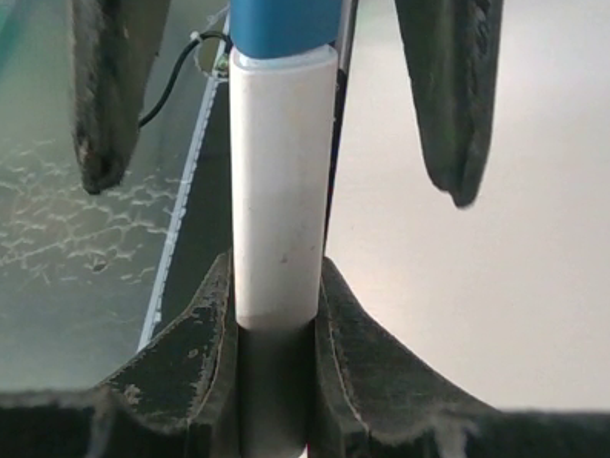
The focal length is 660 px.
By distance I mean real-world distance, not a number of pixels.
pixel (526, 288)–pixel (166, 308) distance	24.7 cm
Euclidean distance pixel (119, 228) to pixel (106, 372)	12.3 cm
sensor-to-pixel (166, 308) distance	48.1 cm
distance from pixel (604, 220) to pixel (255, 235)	35.0 cm
